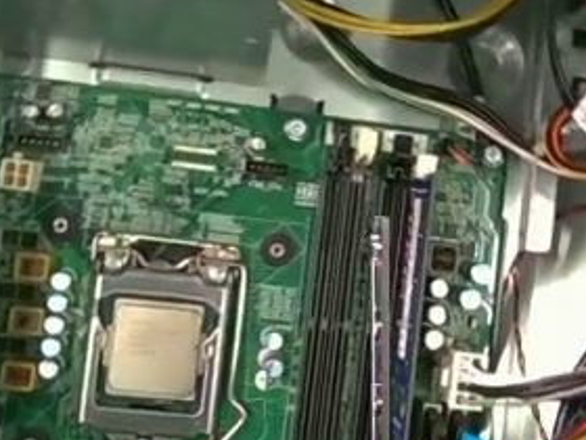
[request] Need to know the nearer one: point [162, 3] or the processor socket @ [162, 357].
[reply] point [162, 3]
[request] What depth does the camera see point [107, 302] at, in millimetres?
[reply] 285 mm
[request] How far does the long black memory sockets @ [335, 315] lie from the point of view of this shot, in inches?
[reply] 11 in
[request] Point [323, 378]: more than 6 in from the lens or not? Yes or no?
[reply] yes
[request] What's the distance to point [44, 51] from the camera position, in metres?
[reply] 0.28 m
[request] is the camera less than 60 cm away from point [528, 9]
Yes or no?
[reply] yes
